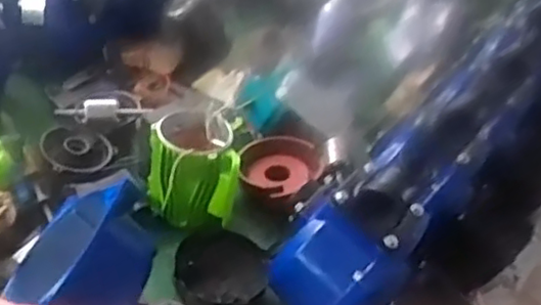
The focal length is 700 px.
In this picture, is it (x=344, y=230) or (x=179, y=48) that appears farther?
(x=179, y=48)

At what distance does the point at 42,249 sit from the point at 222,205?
293 mm

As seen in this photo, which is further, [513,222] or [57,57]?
[57,57]

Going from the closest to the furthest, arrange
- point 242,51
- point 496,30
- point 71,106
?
point 496,30, point 71,106, point 242,51

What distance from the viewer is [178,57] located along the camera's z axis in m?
1.53

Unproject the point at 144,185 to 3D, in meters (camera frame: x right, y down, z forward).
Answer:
(-0.210, 0.056, 1.150)

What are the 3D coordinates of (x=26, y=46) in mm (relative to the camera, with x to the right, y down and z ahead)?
(-486, -212, 1349)

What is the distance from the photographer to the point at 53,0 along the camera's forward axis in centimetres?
132.6

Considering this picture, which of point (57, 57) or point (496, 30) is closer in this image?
point (496, 30)

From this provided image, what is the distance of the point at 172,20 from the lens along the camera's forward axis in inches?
60.02

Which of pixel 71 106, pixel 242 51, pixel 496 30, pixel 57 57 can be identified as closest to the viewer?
pixel 496 30

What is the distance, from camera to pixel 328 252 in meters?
0.90

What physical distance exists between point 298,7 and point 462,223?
980 mm

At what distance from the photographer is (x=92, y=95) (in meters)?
1.24

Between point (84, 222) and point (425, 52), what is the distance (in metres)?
0.66

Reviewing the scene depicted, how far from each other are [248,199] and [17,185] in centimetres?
39.0

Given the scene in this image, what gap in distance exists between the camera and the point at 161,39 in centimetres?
153.0

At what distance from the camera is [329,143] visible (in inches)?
53.09

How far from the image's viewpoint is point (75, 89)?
126.6 cm

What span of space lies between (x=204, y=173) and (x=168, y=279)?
17.2cm

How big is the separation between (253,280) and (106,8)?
2.282 ft

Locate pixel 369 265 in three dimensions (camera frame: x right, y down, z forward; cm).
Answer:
(12.0, 13.8, 86.4)

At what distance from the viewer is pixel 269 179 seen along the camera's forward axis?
127.2cm
